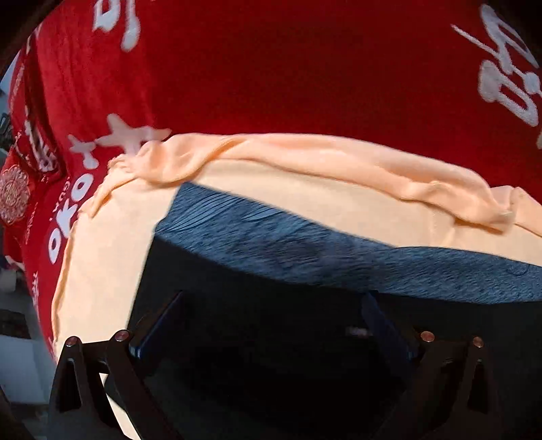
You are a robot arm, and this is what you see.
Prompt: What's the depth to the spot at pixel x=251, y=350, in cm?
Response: 11.9 centimetres.

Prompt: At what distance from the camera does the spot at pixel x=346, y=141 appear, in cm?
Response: 15.9 centimetres.

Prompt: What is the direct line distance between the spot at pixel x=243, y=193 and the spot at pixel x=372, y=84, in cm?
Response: 14.4 centimetres.

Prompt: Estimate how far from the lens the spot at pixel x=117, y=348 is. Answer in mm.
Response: 55 millimetres.

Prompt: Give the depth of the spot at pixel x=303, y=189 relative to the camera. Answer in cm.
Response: 17.8 centimetres.

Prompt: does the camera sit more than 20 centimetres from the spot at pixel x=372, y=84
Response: No.

